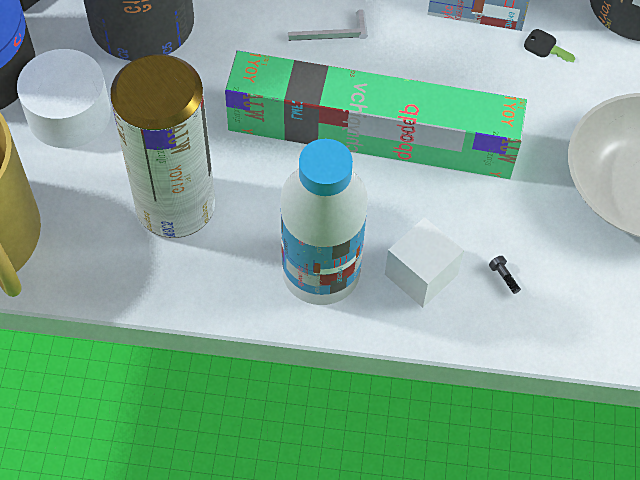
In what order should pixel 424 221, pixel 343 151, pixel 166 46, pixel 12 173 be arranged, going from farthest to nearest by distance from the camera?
pixel 166 46
pixel 424 221
pixel 12 173
pixel 343 151

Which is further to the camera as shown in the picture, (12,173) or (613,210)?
(613,210)

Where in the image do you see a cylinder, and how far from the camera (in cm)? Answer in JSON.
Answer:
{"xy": [64, 98], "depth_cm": 80.2}

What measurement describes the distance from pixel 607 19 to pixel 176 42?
1.022 ft

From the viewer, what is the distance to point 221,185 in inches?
32.02

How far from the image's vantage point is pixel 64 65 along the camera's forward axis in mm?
815

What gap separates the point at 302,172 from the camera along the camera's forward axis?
2.184 ft

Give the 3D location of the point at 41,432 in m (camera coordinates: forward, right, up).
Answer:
(1.547, -0.358, -0.248)

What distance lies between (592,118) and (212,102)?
263mm

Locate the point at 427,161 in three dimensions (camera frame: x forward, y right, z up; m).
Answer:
(0.819, 0.073, 0.053)

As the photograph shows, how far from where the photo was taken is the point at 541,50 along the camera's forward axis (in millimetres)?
870

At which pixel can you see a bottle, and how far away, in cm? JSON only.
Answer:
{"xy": [323, 224], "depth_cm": 68.7}

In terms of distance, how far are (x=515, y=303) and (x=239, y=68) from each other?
0.239m

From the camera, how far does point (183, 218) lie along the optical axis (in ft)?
2.522

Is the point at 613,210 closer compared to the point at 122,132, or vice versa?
the point at 122,132

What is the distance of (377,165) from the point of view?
823mm

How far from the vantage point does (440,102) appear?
79.1 cm

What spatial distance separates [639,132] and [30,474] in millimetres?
978

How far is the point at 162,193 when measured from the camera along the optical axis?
73.9 cm
